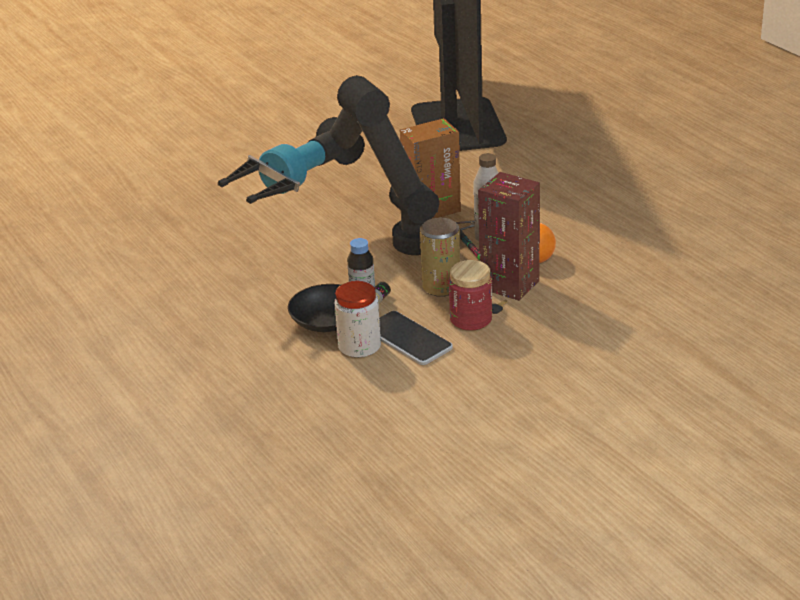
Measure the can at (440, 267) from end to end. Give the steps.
Actual size ≈ 13.3 cm
Edges: (440, 218), (440, 296)
Size in the image = 296 − 218 = 78 px
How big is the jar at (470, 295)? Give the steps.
Actual size ≈ 11.5 cm
Edges: (470, 260), (470, 330)
Size in the image = 330 − 260 = 70 px
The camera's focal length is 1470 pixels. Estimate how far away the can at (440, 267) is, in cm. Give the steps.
Depth = focal length × actual size ÷ size in the image = 1470 × 13.3 ÷ 78 = 250.7 cm
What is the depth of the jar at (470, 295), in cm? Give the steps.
Depth = focal length × actual size ÷ size in the image = 1470 × 11.5 ÷ 70 = 241.5 cm
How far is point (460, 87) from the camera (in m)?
2.908
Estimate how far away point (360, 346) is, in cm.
234.4
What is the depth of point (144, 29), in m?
3.529
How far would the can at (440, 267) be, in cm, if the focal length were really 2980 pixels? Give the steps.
Depth = focal length × actual size ÷ size in the image = 2980 × 13.3 ÷ 78 = 508.1 cm
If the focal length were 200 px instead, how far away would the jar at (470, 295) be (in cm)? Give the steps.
Depth = focal length × actual size ÷ size in the image = 200 × 11.5 ÷ 70 = 32.9 cm
